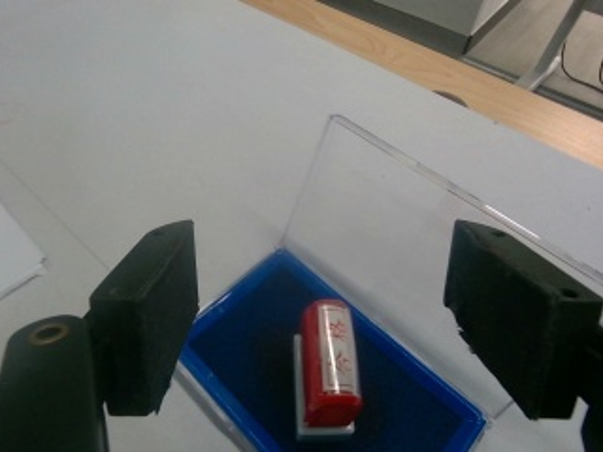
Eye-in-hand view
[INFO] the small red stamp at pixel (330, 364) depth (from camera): 14.7 centimeters
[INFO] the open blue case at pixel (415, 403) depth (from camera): 19.1 centimeters
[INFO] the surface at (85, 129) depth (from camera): 31.0 centimeters
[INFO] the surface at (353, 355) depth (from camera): 15.1 centimeters
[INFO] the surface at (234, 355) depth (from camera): 19.7 centimeters
